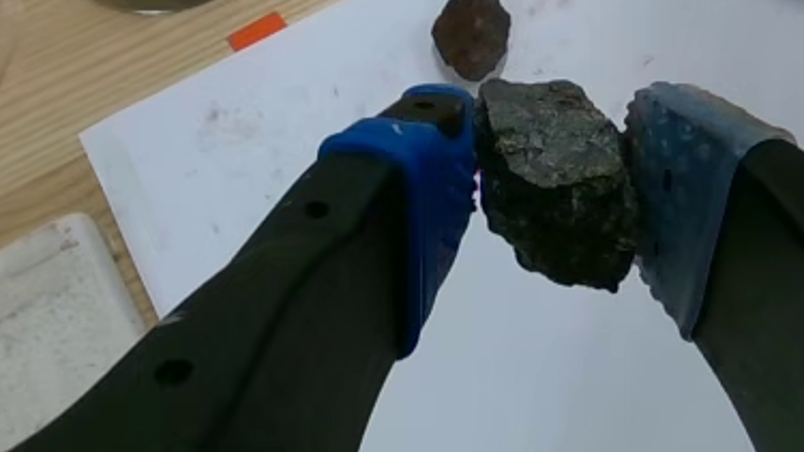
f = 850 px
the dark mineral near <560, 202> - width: 0.023m
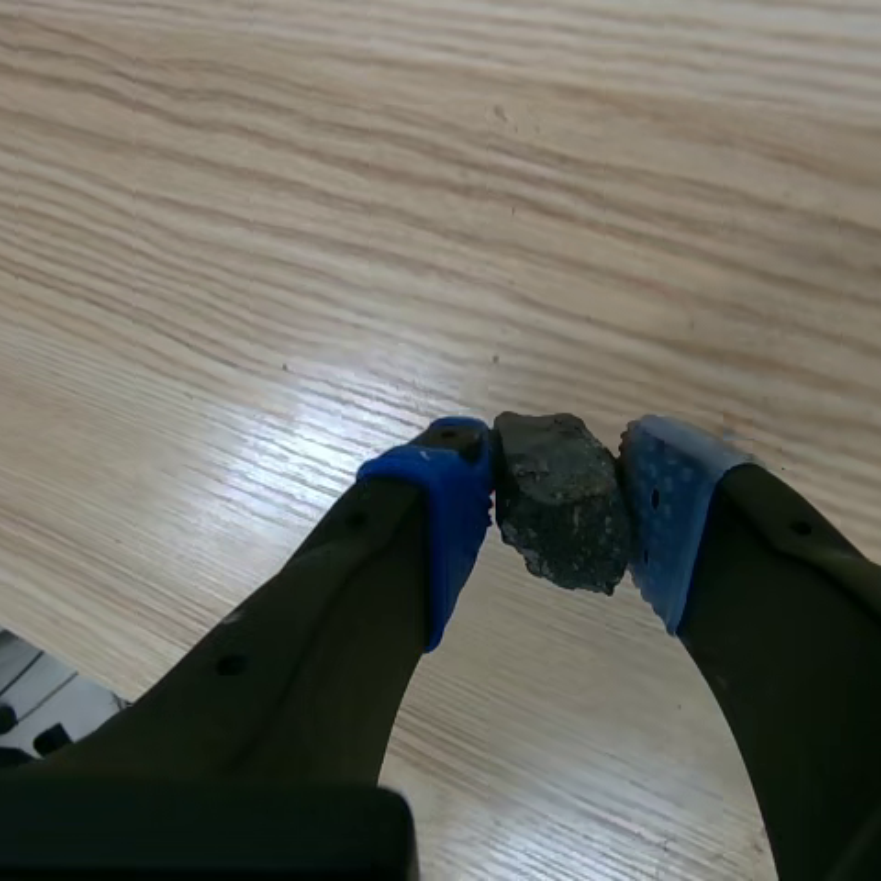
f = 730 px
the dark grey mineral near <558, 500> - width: 0.022m
